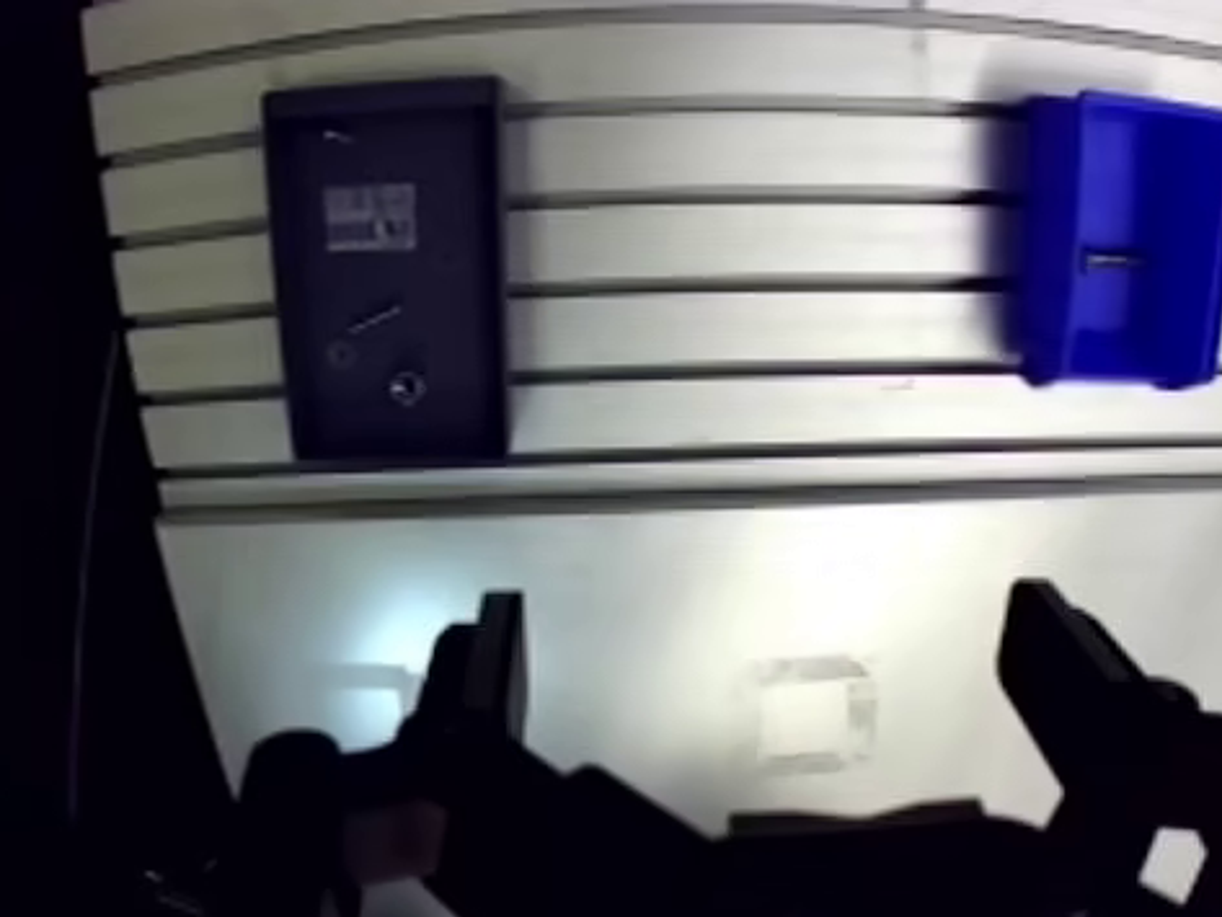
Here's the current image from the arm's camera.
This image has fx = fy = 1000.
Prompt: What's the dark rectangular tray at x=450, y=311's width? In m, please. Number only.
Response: 0.126

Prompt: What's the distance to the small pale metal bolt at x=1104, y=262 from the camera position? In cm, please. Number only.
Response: 51.3

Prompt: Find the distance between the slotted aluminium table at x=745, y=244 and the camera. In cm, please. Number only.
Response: 52.4

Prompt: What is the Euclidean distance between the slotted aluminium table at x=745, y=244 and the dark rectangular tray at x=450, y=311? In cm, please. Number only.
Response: 16.5

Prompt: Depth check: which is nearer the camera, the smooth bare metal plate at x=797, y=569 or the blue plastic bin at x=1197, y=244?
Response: blue plastic bin

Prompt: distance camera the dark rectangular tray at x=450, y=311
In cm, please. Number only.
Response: 53.7

